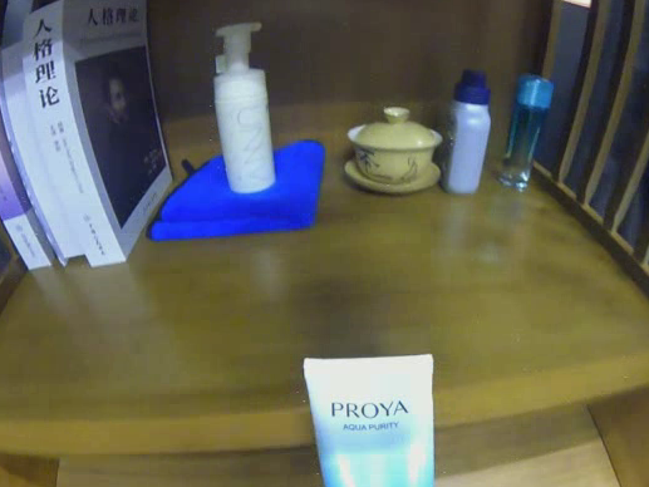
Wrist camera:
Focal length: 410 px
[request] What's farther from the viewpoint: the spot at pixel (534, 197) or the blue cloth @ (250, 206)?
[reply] The spot at pixel (534, 197).
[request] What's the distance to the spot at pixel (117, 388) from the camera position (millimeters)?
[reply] 207 mm.
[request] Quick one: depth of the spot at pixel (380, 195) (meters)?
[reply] 0.380 m.
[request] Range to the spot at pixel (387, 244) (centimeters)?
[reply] 31.1 cm.
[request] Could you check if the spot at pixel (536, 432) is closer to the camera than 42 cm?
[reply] Yes.
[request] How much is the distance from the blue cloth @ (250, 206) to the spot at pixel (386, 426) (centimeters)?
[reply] 25.5 cm.
